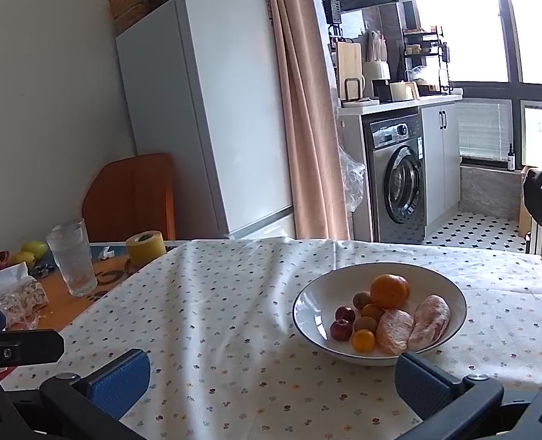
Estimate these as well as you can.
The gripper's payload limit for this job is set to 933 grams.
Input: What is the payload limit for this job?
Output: 933 grams
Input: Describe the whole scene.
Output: A table with a speckled white cloth holds a pale bowl of fruit on the right, with a clear glass and a roll of tape toward the left. Behind it are a brown chair, a tall grey cabinet-like unit and a pinkish curtain. Farther back there is a counter with a washing machine under it, near bright windows.
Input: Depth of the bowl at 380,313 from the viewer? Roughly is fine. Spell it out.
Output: four hundred twenty-nine millimetres
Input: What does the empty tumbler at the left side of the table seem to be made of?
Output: It seems to be made of clear glass or clear plastic.
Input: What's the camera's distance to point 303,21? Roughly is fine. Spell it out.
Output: one thousand three hundred thirty-one millimetres
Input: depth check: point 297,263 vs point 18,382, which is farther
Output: point 297,263
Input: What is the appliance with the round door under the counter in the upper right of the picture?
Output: A front-loading washing machine
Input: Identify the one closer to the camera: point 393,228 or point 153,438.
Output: point 153,438
